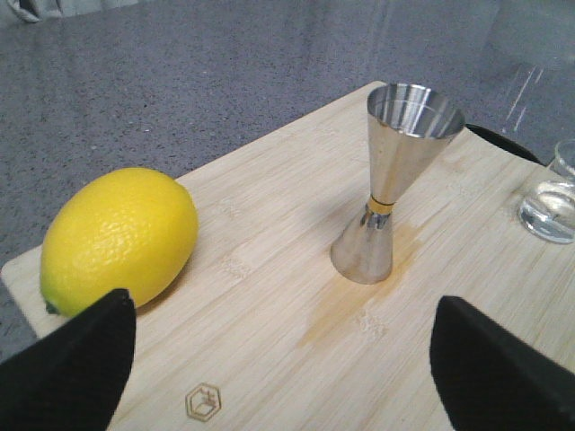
After spinning the image half a turn, is the jigger on the left-hand side?
Answer:
yes
Asked to hand over the left-hand one of the two as seen in the picture, which would you give, the jigger or the lemon?
Answer:
the lemon
Bucketing x into two bins where bin 0 is the left half, which does the lemon fall in, column 0 or column 1?
Answer:
column 0
